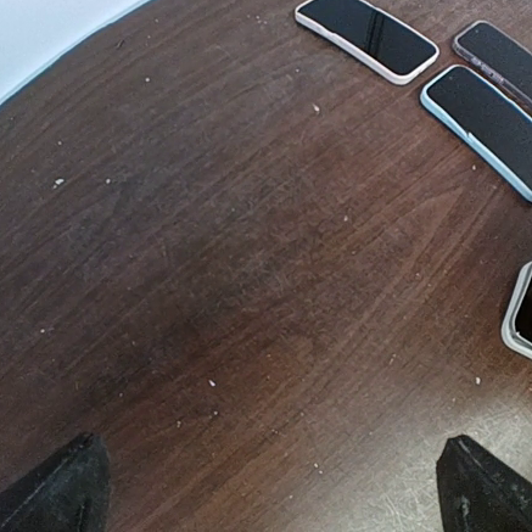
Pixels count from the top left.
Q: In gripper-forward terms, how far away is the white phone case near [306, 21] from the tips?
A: Around 15.4 inches forward.
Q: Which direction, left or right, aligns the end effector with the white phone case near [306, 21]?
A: Confirmed: right.
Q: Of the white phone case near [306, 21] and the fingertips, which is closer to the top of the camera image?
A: The white phone case near [306, 21] is nearer the top of the camera image than the fingertips.
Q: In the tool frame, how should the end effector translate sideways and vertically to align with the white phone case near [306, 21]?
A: It's 1.3 inches right and 5.9 inches up in the gripper's frame.
